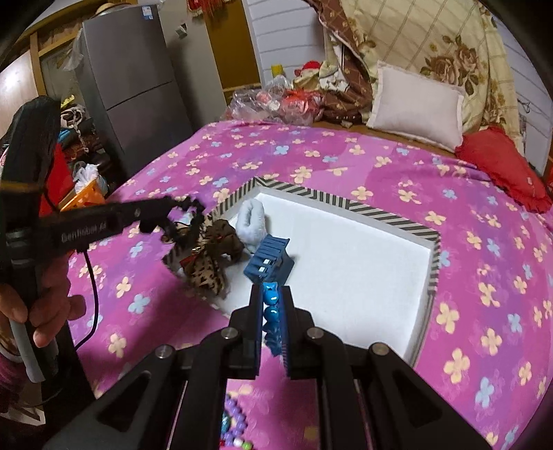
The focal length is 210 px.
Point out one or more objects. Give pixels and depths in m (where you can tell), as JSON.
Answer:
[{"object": "white scrunchie", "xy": [251, 222], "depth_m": 0.279}, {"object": "orange basket", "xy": [85, 196]}, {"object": "grey fridge", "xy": [131, 87], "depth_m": 0.838}, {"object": "blue bead bracelet", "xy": [270, 312]}, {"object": "leopard-print scrunchie", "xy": [211, 256], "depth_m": 0.260}]

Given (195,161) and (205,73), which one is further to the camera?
(205,73)

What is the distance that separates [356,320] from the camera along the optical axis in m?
0.207

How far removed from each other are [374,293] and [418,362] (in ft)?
0.340

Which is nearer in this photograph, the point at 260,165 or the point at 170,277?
the point at 170,277

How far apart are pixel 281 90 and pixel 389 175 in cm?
74.4

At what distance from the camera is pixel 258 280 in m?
0.223

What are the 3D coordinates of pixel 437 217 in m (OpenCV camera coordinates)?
(0.301, -0.034, 0.283)

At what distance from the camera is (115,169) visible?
110.9 cm

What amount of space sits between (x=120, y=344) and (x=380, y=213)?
0.424 meters

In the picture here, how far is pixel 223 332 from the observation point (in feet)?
0.240

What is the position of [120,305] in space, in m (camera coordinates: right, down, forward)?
(-0.241, 0.113, 0.275)

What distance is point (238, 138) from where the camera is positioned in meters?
0.680

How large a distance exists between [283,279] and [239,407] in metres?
0.160

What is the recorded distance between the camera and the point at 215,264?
0.864 ft

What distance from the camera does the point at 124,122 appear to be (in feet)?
2.984

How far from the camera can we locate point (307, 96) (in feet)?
2.541

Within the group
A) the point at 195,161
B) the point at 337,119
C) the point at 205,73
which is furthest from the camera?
the point at 205,73
